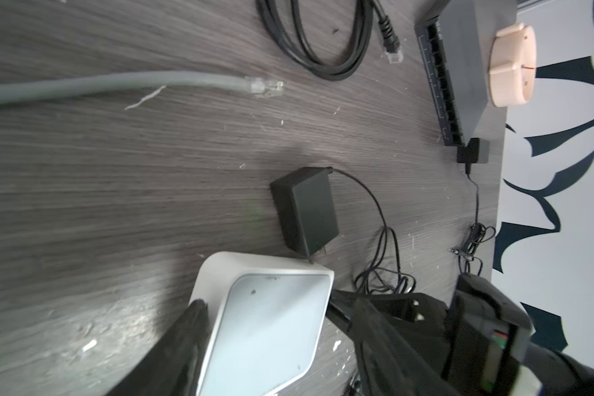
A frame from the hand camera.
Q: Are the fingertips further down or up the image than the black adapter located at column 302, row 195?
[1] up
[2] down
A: [2]
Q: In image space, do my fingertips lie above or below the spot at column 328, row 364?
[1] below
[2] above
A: [2]
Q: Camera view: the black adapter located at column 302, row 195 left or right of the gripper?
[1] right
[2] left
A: [1]
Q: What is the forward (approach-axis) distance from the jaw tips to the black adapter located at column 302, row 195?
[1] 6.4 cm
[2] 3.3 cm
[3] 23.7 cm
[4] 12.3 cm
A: [1]
